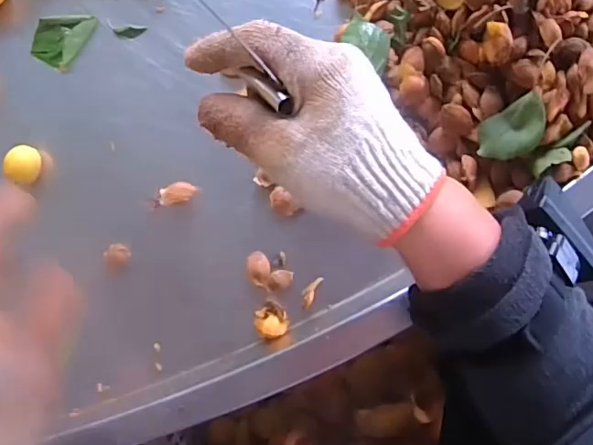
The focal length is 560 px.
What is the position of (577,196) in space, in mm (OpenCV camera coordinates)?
(196, -9, 353)

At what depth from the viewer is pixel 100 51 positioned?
425mm

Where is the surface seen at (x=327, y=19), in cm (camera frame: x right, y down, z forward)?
(3.0, -15.9, 43.2)

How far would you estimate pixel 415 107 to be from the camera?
1.372 feet

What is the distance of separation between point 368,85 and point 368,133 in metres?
0.028

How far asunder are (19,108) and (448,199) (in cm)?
35.5

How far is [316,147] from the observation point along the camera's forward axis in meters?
0.257

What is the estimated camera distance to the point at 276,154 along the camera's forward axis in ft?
0.861

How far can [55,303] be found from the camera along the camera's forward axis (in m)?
0.245

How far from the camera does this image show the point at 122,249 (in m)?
0.416

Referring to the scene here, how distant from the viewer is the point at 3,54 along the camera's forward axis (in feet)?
1.396

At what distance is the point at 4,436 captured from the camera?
9.08 inches

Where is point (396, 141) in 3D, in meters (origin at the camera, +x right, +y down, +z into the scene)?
(0.049, -0.037, 0.270)

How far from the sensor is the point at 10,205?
262 millimetres
